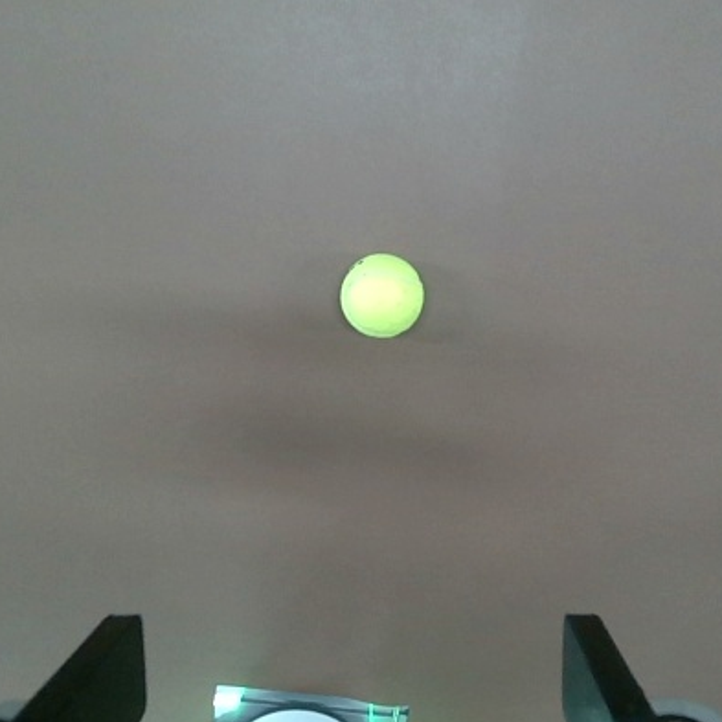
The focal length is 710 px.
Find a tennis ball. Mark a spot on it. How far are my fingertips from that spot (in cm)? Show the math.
Where the fingertips would meet: at (356, 626), depth ≈ 16.4 cm
Tennis ball: at (381, 285), depth ≈ 54.5 cm
Ahead = object depth - fingertip depth = 54.5 - 16.4 = 38.1 cm
Right of the fingertips ≈ -0.5 cm
Down from the fingertips ≈ -11.7 cm
Distance = √(ahead² + right² + down²) = √(38.1² + (-0.5)² + (-11.7)²) = 39.9 cm
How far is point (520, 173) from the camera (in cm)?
56.6
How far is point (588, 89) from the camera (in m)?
0.548
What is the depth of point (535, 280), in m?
0.591
